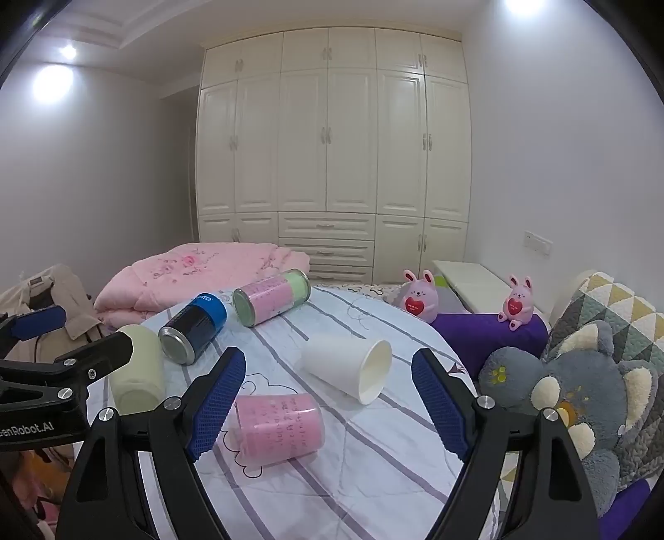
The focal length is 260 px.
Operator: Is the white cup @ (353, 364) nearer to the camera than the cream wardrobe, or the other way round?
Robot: white cup
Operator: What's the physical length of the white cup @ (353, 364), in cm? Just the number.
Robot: 9.9
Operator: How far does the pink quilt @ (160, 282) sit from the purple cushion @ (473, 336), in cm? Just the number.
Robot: 119.4
